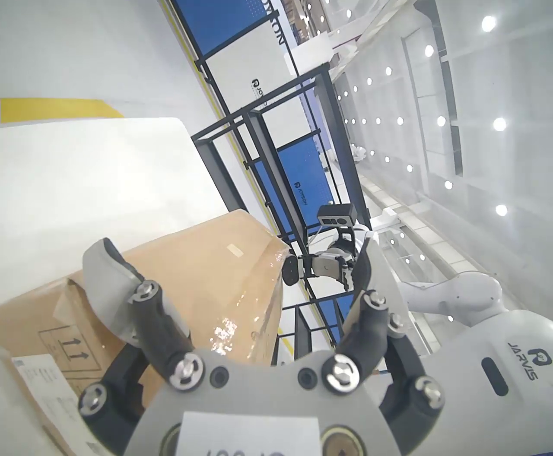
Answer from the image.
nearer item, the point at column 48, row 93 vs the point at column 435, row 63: the point at column 48, row 93
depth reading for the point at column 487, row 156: 3.2 m
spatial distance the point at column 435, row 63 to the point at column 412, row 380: 5.2 m
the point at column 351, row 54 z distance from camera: 3.9 m
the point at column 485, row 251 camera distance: 3.6 m
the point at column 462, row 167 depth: 3.7 m
